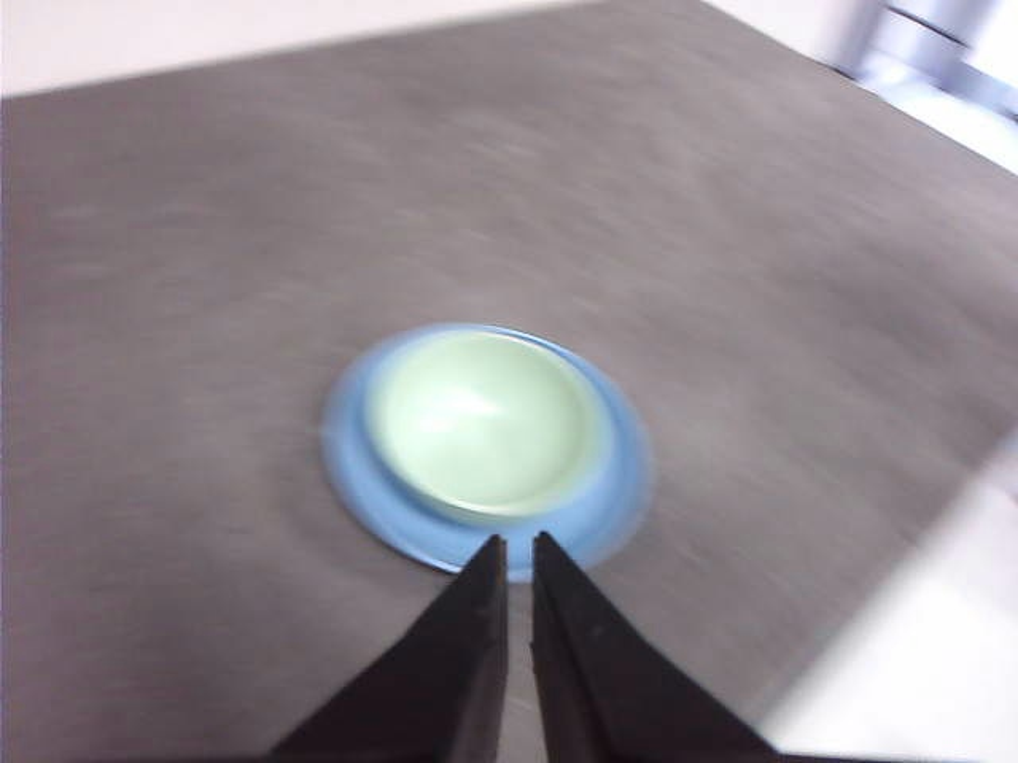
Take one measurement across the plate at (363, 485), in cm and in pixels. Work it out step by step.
Physical size ≈ 22.1 cm
Opposite edges: (324, 426), (647, 477)
Apparent size = sqrt((647 - 324)^2 + (477 - 426)^2) = 327 px
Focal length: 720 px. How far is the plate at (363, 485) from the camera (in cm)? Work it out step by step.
Depth = focal length * physical size / apparent size = 720 * 22.1 / 327 = 48.7 cm
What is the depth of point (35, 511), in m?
0.413
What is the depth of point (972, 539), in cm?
50.0
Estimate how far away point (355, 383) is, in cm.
50.5
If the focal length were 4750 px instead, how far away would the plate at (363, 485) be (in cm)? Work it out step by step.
Depth = focal length * physical size / apparent size = 4750 * 22.1 / 327 = 321.0 cm
